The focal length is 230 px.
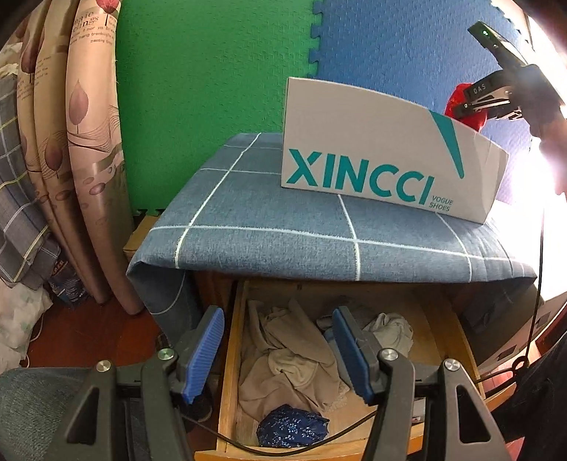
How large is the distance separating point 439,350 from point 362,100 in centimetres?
39.9

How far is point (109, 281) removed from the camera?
47.8 centimetres

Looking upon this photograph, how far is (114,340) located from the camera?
1.582ft

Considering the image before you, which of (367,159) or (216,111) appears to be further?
(216,111)

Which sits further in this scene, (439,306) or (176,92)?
(176,92)

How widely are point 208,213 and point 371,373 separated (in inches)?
6.41

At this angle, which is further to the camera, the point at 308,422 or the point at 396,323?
the point at 396,323

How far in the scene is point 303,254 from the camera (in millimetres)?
153

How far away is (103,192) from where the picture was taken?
38.7cm

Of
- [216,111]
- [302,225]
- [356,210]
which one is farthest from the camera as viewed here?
[216,111]

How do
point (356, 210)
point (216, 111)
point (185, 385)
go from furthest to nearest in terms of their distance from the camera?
point (216, 111)
point (356, 210)
point (185, 385)

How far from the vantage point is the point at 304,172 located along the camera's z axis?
0.222 meters

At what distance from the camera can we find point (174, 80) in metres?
0.452

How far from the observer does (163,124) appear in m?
0.514

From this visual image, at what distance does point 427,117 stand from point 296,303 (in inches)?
12.26

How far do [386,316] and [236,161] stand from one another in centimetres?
30.9

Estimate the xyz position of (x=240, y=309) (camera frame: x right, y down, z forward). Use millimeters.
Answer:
(-58, 107, 291)

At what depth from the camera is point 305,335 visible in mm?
298

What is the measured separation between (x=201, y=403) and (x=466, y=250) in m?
0.550

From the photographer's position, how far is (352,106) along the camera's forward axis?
177mm

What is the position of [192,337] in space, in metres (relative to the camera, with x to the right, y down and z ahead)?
(-0.038, 0.044, 0.082)

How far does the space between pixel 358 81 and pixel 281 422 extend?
2.227 ft

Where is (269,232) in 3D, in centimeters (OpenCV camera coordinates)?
(-1.0, 0.2, 16.2)
